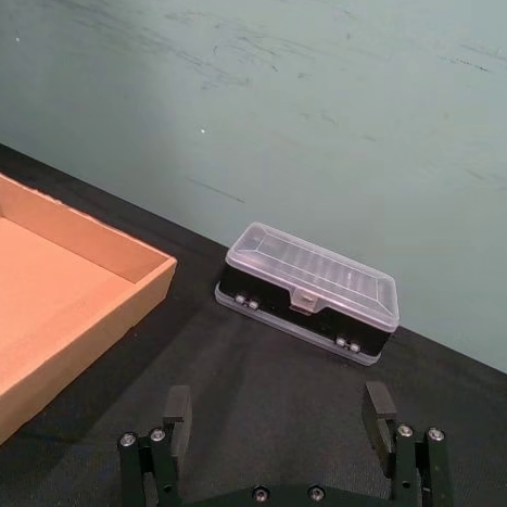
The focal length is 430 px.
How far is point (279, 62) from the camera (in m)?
0.643
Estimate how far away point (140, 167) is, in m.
0.790
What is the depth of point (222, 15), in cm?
64.8
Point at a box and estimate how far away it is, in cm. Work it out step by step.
Location: (328, 300)
Edges: (226, 256), (395, 328)
Size in the image = √((395 − 226)² + (328 − 256)²) = 184 px
Real size ≈ 15.4 cm
Distance = focal length × real size / size in the image = 430 × 15.4 / 184 = 36.0 cm
